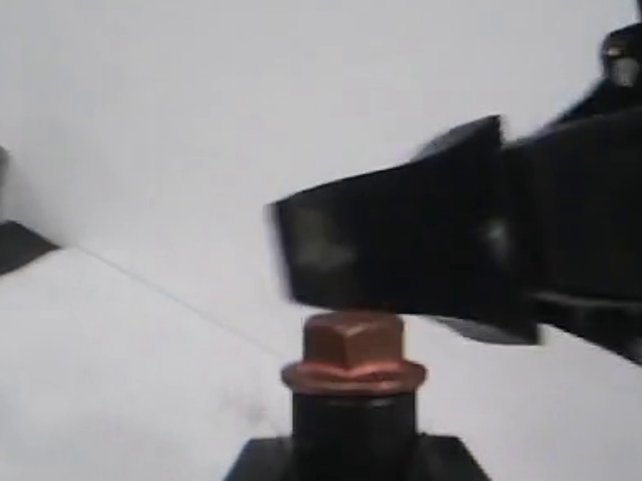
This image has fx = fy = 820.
Estimate the real-world distance between the spot at pixel (535,224) and the seated bolt located at (355,356). Round it. Tell me briefly. -> About 7 centimeters, straight-line.
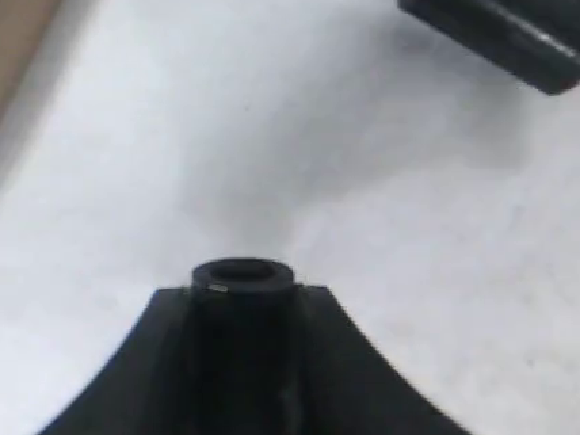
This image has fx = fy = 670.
Estimate the real-world distance between the spot at pixel (548,258) and the black sleeve located at (240,407). Round it. Tell me briefly. -> About 9 centimeters, straight-line.
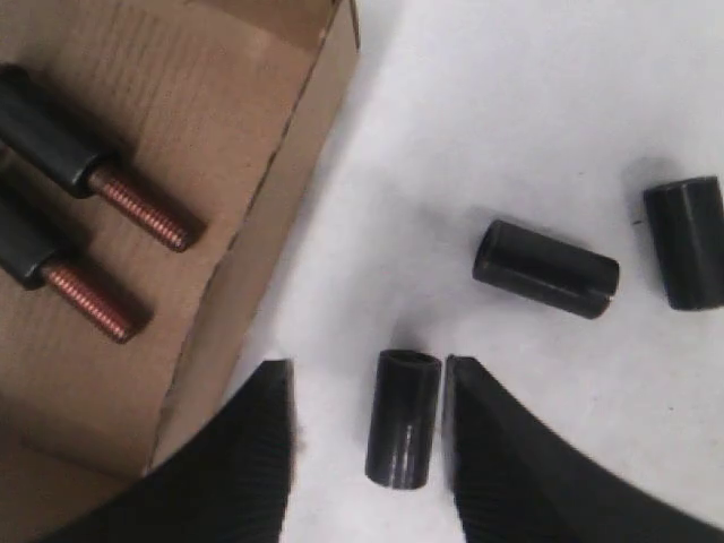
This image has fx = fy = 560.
Estimate the real-world distance between the black sleeve located at (404,419) and the cardboard box located at (243,243). Round it. Tell me briefly. -> About 7 centimeters, straight-line.
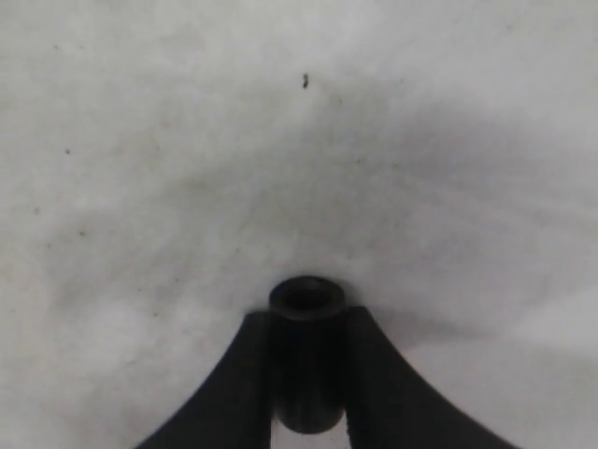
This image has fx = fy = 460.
Estimate the real-world distance between the spot at pixel (450,165) and the black sleeve located at (307,359). Round it. Tell me briefly. -> About 6 centimeters, straight-line.
